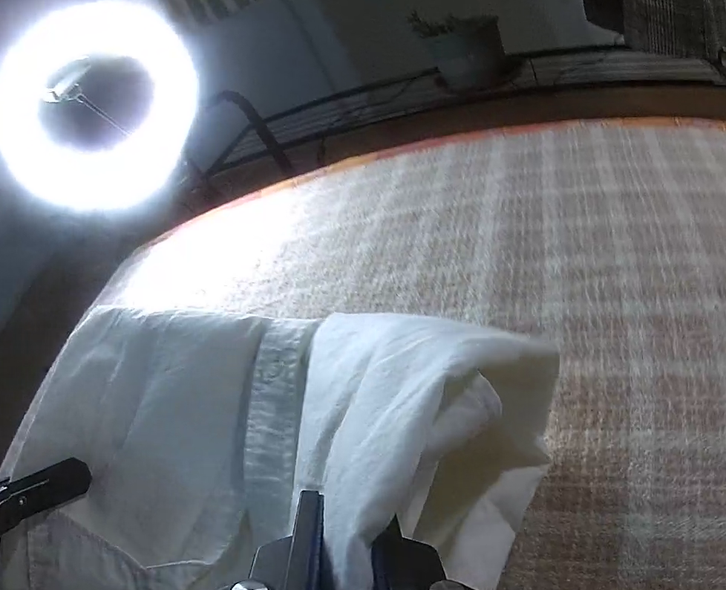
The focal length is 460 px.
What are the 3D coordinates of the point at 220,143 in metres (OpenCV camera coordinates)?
(-0.364, -0.411, 1.120)

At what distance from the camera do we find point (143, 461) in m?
0.166

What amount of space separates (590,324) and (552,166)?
0.598ft

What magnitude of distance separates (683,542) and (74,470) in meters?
0.280

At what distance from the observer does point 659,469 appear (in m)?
0.174

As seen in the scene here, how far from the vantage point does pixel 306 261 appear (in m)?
0.409

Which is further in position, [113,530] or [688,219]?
[688,219]

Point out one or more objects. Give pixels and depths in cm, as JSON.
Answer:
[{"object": "shirt", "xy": [185, 433], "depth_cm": 16.7}]

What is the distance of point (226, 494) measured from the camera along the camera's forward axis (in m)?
0.158

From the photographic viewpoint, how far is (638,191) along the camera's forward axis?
308 millimetres

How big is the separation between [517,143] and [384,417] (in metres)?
0.390

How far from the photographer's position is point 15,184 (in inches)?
19.48

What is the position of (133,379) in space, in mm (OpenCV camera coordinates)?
(-103, 35, 183)

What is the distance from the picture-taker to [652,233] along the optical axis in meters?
0.275

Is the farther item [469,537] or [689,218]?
[689,218]

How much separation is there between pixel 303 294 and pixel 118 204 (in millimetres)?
388

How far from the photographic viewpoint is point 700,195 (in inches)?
11.00
